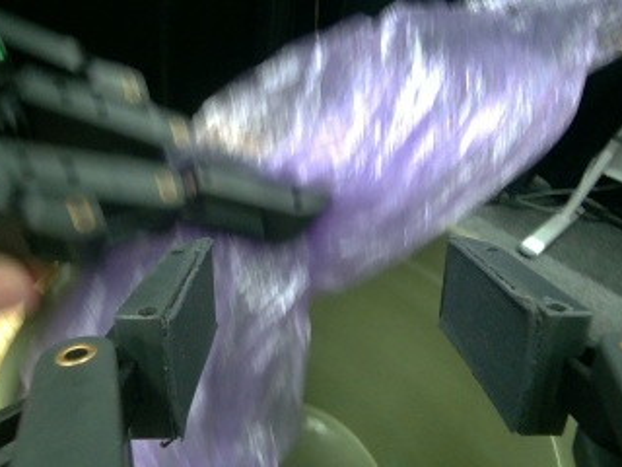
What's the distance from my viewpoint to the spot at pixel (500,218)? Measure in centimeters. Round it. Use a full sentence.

The z-distance from the camera to the spot at pixel (500,218) is 177 centimeters.

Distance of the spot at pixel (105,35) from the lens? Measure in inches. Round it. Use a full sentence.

Relative to the camera, the spot at pixel (105,35) sits at a depth of 51 inches.

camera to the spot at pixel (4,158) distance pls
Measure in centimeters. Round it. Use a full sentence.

Relative to the camera, the spot at pixel (4,158) sits at a depth of 10 centimeters.

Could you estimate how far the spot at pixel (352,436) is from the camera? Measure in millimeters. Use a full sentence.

The camera is separated from the spot at pixel (352,436) by 311 millimeters.

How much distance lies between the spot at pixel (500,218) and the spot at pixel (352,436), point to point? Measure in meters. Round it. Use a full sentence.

The vector from the spot at pixel (500,218) to the spot at pixel (352,436) has a length of 1.65 meters.

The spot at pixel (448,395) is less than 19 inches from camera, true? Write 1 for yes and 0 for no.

1

